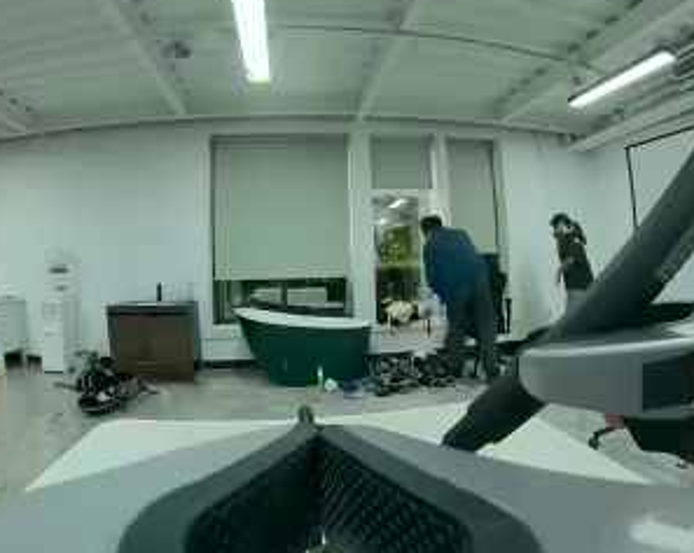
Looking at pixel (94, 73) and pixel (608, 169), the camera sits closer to pixel (94, 73).
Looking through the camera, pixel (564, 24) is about 2.1 metres away.
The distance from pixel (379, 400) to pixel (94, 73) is 3.7 metres.
